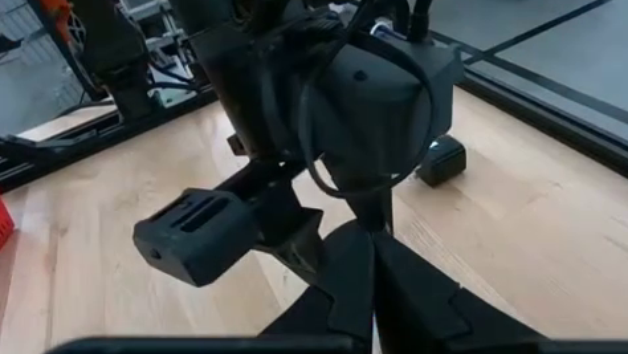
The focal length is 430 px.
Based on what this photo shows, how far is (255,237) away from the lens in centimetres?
17.8

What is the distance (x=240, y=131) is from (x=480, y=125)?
12.76 inches

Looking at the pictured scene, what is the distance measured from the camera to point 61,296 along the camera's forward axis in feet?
1.356

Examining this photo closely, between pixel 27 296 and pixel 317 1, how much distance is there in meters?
0.437

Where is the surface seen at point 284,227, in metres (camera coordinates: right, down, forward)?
(-0.013, 0.022, 0.192)

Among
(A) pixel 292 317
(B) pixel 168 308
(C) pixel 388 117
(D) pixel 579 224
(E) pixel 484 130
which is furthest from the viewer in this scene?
(E) pixel 484 130

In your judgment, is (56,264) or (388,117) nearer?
(388,117)

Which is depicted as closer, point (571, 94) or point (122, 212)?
point (122, 212)

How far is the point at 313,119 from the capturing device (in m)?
0.187

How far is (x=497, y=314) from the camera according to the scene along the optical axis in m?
0.064

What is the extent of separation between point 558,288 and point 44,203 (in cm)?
57.3

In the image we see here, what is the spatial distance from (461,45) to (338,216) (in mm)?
2268

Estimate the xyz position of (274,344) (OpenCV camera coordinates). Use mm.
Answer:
(-3, 14, 35)

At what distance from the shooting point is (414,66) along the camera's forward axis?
6.43 inches

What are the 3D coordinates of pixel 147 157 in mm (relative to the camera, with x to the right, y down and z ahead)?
(-219, -26, 574)

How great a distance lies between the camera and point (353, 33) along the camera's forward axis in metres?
0.182

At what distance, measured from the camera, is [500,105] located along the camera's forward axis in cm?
45.7

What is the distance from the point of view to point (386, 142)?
0.173 m

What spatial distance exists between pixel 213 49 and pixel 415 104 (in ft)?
0.285

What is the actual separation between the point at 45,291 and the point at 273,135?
0.358 meters

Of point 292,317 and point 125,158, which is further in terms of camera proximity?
point 125,158

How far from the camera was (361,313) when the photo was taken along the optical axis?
0.065 metres

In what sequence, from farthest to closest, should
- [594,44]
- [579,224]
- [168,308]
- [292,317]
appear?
[594,44] > [168,308] > [579,224] > [292,317]
